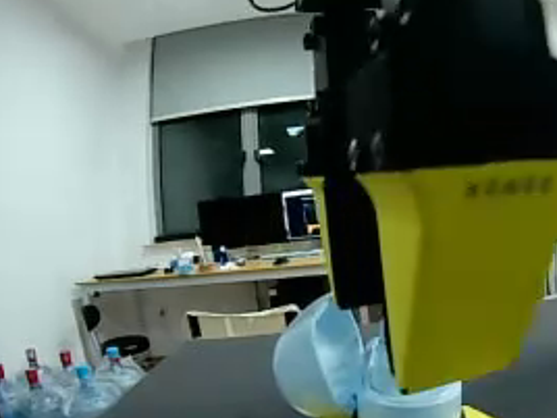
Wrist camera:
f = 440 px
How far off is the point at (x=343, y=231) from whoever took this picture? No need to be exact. It's roughly 0.1 metres from the lens.
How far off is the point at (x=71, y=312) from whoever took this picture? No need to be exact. It's roughly 2.5 metres from the lens.
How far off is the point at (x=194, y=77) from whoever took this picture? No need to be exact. It's roughly 3.3 metres from the lens.
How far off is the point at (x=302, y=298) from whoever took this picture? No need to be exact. It's roughly 2.5 metres from the lens.
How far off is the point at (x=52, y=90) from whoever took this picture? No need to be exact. It's roughly 2.5 metres from the lens.
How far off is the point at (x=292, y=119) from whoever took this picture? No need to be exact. It's roughly 3.2 metres from the lens.
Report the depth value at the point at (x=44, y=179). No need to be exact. 2.4 metres, roughly.
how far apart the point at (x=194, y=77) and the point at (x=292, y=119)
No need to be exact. The distance is about 0.9 metres.
